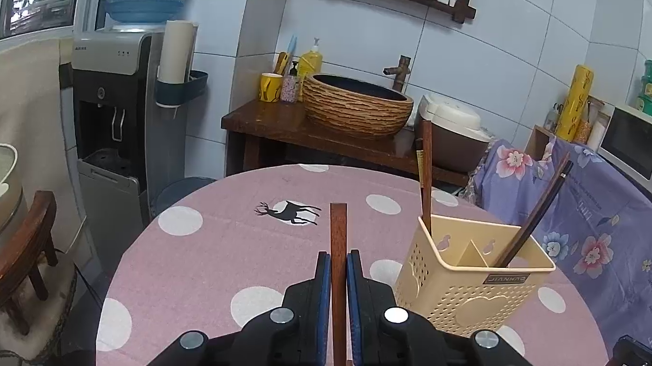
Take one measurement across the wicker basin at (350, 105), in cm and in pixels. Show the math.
Real size ≈ 34.0 cm
Endpoints: (303, 94), (407, 120)
Size in pixels = √((407 − 303)² + (120 − 94)²) = 107 px
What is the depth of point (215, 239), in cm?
37.8
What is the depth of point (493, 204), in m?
0.822
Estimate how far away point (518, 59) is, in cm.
106.3
